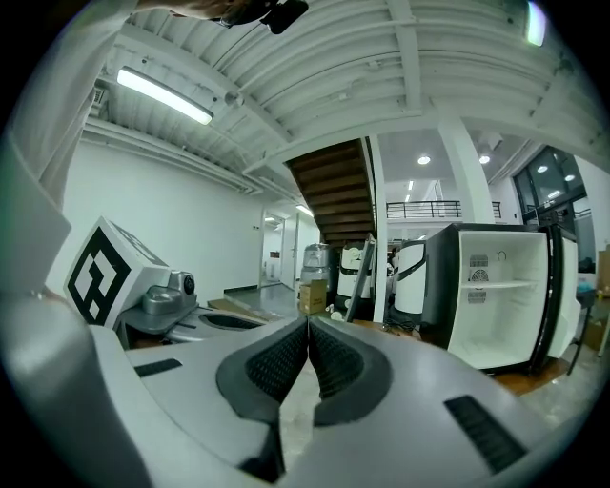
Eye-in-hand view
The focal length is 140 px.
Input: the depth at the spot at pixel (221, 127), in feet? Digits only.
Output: 5.9
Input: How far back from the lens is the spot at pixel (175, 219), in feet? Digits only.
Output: 7.3
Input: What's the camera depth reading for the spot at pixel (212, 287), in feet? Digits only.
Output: 9.4
